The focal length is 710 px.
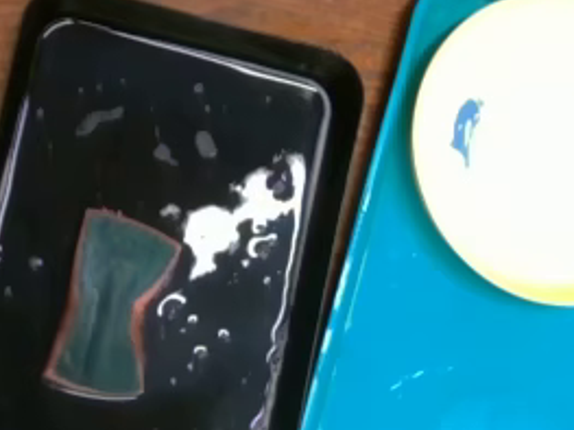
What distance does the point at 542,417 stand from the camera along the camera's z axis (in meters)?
0.454

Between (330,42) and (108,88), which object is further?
(330,42)

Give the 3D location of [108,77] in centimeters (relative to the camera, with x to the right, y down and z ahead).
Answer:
(-10.1, -7.8, 39.1)

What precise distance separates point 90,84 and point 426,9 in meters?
0.207

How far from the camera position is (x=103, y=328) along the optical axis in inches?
14.93

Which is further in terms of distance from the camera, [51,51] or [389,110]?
[389,110]

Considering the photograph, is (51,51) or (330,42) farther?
(330,42)

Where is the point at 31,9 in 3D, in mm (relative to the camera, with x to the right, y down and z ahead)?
(-141, -114, 375)

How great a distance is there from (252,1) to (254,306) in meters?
0.181

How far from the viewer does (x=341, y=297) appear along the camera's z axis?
0.421m

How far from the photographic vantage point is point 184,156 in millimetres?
400

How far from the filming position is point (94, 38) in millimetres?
390

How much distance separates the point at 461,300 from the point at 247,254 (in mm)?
135

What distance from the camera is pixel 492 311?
0.452m

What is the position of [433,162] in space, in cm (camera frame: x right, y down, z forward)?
(8.4, -3.1, 44.3)

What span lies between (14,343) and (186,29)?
200 mm

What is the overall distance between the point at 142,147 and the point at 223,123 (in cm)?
4.9

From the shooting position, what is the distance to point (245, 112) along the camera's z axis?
0.412m

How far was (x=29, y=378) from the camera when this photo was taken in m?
0.365

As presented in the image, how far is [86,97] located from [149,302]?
0.395 ft

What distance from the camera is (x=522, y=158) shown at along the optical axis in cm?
46.6
